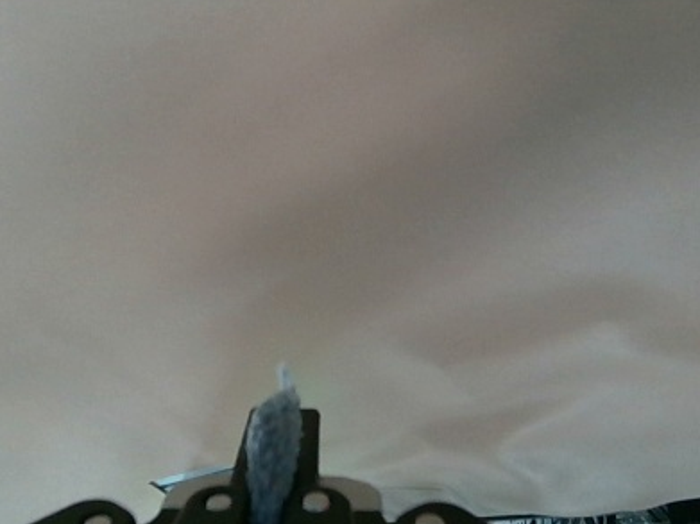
Input: distance camera the spot at x=92, y=290
Answer in centimeters.
Output: The depth is 66.5 centimetres.
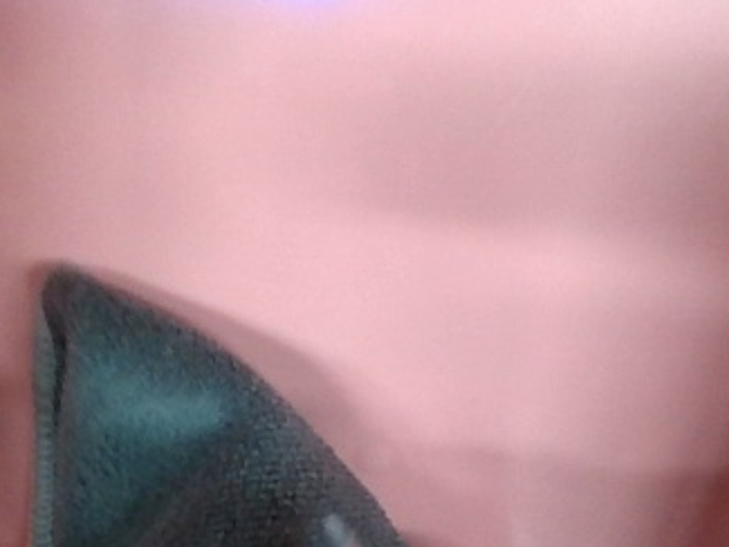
Input: distance camera the spot at x=7, y=272
Answer in centimeters.
Output: The depth is 19.1 centimetres.
